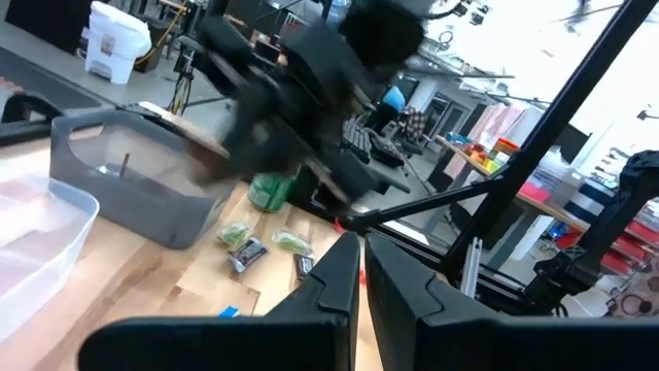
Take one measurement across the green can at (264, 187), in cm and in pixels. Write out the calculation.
Physical span: about 6.3 cm
Edge pixels: (252, 182), (286, 196)
Apparent span = sqrt((286 - 252)^2 + (196 - 182)^2) = 37 px
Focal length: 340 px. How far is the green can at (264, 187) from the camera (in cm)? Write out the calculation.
Depth = focal length * physical span / apparent span = 340 * 6.3 / 37 = 57.9 cm
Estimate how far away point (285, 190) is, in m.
0.579
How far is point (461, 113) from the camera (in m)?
4.018
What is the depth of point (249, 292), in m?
0.392
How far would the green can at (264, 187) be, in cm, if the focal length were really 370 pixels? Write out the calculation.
Depth = focal length * physical span / apparent span = 370 * 6.3 / 37 = 63.0 cm
